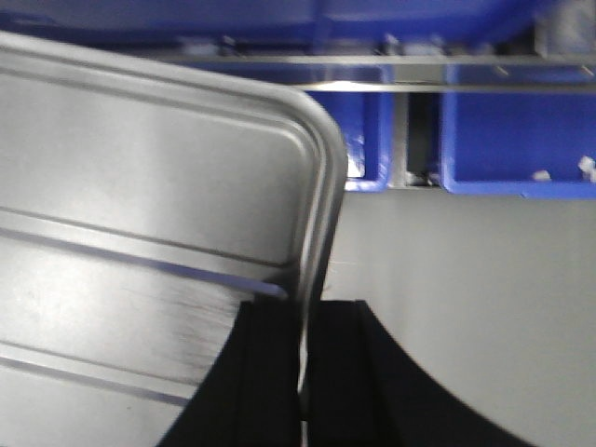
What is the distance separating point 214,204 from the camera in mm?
122

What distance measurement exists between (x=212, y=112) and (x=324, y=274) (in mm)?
50

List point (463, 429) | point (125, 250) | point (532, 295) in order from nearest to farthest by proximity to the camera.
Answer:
point (463, 429) < point (125, 250) < point (532, 295)

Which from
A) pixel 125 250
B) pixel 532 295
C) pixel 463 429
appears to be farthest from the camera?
pixel 532 295

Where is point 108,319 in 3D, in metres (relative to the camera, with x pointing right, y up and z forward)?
(-0.054, -0.032, 0.133)

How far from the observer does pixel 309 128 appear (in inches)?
4.47

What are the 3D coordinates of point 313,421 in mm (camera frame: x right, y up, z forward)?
(3, -36, 79)

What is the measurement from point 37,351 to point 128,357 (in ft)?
0.089

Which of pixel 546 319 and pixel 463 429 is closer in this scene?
pixel 463 429

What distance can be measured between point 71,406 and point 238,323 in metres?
0.077

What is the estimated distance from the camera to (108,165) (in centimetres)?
12.4

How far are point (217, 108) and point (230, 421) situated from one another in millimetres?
75

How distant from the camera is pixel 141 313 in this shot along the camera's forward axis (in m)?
0.131

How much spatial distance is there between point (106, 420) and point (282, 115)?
0.106 metres

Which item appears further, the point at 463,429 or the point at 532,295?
the point at 532,295

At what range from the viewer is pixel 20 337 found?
0.447ft

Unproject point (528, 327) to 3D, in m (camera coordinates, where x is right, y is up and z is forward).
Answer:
(0.483, -0.250, 0.973)

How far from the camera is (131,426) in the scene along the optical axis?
140 mm

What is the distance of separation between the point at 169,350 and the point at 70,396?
0.120 feet

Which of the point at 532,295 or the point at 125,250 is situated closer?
the point at 125,250

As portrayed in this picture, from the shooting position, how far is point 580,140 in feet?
2.689

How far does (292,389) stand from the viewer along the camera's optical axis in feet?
0.270

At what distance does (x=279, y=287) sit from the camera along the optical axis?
0.390 ft
